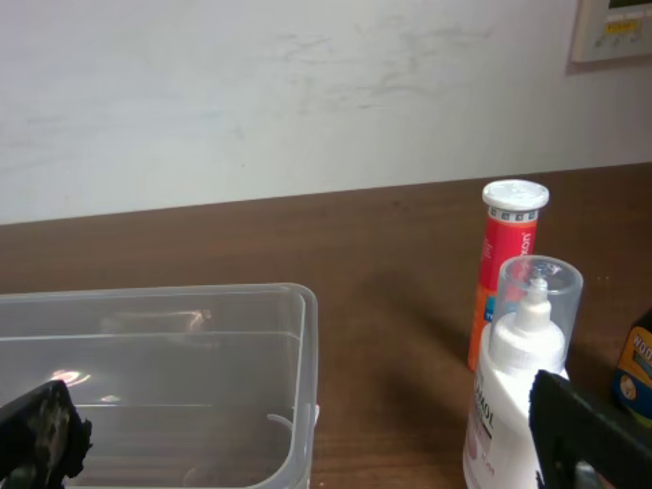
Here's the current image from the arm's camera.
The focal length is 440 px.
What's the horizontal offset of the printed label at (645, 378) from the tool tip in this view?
20.3 cm right
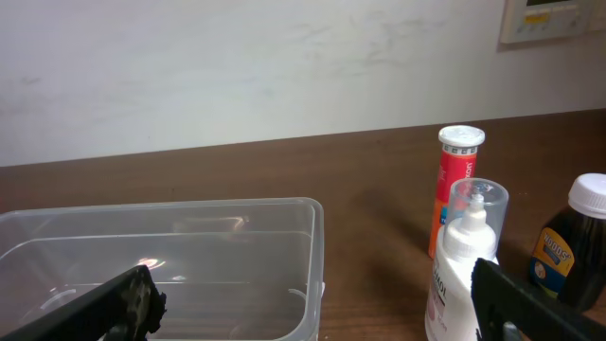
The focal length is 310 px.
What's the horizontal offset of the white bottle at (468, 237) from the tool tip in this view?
10.1 cm right
